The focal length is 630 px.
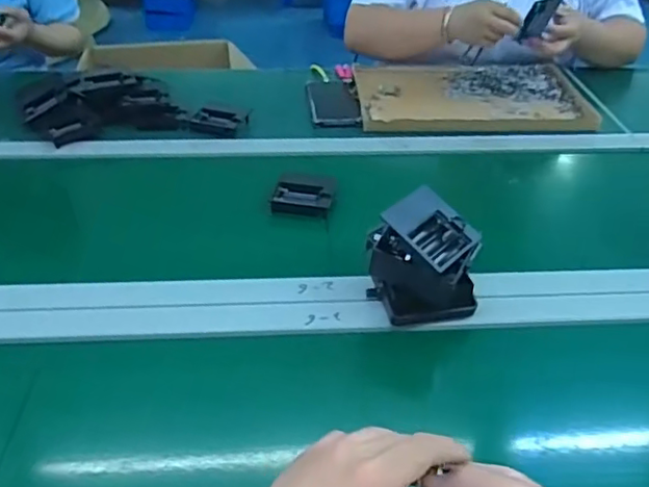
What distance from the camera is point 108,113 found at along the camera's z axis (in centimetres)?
99.8

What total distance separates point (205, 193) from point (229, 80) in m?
0.215

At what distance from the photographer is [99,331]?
25.02 inches

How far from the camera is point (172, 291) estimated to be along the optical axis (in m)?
0.667

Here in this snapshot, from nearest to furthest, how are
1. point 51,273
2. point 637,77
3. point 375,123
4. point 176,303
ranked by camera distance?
point 176,303 → point 375,123 → point 51,273 → point 637,77

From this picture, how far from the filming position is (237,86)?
1.112m

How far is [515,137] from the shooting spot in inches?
39.40

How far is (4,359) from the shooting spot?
103.3cm

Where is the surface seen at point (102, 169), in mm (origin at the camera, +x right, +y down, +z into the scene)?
(-385, -129, 1083)

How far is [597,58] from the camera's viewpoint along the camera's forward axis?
1218 mm

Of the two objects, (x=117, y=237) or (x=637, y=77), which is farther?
(x=637, y=77)

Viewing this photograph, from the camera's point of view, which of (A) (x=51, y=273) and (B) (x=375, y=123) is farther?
(A) (x=51, y=273)

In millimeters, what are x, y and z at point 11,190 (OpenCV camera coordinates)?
(-532, -89, 1065)

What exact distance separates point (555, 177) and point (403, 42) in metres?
0.701

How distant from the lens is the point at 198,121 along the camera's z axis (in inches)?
39.76

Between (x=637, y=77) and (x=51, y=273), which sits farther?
(x=637, y=77)

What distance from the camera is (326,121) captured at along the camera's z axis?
102.9cm

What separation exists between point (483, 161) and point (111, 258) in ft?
2.484

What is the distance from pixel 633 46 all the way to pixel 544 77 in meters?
0.206

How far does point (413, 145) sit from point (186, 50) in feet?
3.507

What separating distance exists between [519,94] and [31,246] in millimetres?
916

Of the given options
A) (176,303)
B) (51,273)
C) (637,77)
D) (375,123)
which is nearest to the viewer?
(176,303)

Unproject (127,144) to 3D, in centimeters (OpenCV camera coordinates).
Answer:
(-30.0, -15.1, 95.2)
